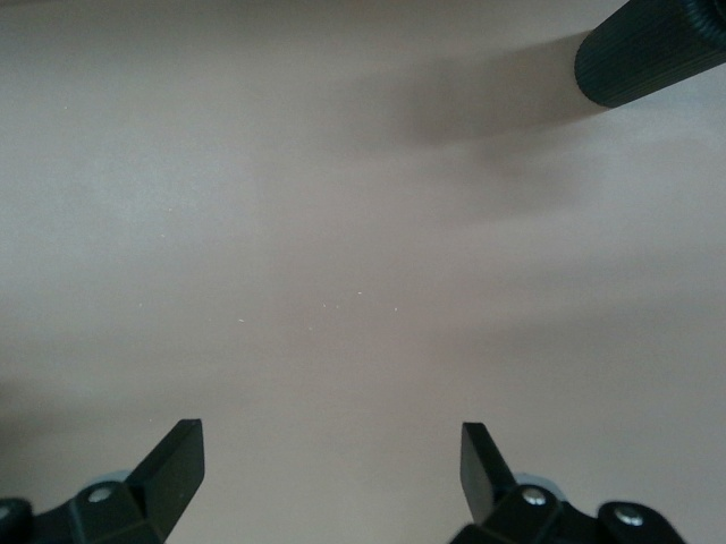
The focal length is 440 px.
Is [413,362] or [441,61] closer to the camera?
[441,61]

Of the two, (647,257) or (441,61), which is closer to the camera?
(441,61)

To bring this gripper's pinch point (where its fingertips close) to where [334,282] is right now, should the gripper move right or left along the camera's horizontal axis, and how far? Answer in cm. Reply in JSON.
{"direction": "left", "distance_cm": 2.9}

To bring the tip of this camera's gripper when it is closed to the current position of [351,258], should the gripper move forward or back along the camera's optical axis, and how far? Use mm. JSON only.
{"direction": "forward", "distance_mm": 387}

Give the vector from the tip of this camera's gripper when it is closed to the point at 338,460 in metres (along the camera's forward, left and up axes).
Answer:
(0.428, 0.026, -0.194)

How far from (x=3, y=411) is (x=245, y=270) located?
0.385 m

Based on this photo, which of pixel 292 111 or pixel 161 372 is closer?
pixel 292 111

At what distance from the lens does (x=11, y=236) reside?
548 millimetres

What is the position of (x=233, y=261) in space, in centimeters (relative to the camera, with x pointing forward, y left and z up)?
(55.2, 16.7, 1.6)

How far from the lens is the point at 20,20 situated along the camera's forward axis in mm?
510

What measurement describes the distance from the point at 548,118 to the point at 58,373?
705mm

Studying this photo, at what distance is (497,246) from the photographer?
54.8cm

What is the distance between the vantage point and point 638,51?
1.323 ft

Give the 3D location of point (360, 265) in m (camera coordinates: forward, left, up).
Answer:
(0.552, 0.007, 0.010)

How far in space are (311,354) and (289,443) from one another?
130 millimetres

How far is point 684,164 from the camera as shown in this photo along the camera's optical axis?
532mm

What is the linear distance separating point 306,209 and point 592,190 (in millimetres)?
353

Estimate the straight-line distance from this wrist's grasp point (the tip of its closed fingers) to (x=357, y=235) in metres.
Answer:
0.397

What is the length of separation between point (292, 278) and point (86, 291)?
10.46 inches

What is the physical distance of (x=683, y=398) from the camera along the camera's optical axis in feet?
1.891

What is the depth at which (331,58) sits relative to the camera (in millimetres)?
516

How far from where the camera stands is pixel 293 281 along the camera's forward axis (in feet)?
1.821

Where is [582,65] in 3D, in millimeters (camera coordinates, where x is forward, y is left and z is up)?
(500, -249, 240)

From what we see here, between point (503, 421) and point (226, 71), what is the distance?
562mm

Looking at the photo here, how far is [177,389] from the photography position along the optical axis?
0.578 metres

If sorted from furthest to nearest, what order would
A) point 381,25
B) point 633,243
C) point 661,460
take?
point 661,460 > point 633,243 > point 381,25

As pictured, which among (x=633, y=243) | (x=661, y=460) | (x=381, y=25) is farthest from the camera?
(x=661, y=460)
